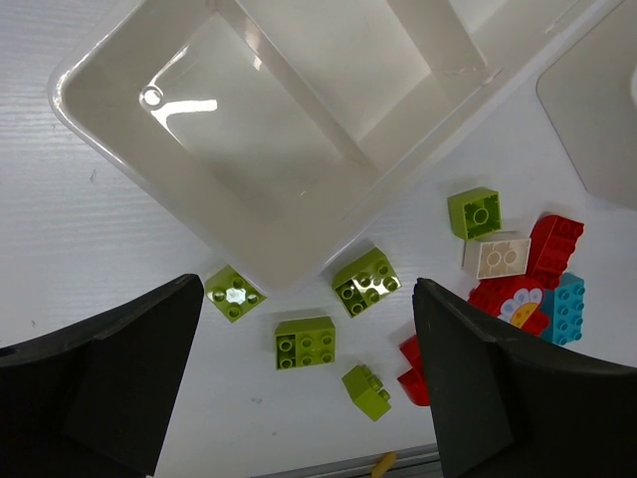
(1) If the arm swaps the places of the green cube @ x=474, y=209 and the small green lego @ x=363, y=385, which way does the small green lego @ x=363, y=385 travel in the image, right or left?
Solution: right
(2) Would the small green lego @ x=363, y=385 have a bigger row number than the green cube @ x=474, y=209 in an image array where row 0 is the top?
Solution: yes
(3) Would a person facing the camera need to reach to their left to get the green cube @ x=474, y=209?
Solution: yes
